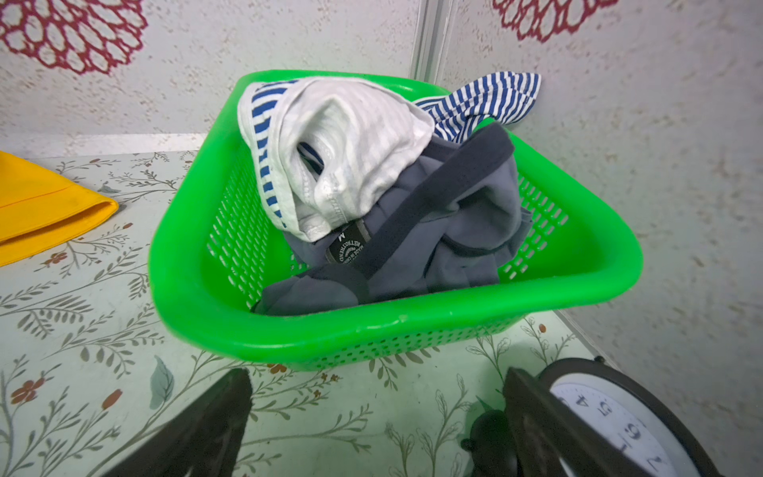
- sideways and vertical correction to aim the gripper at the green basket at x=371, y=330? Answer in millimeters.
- 2 millimetres to the left / 9 millimetres up
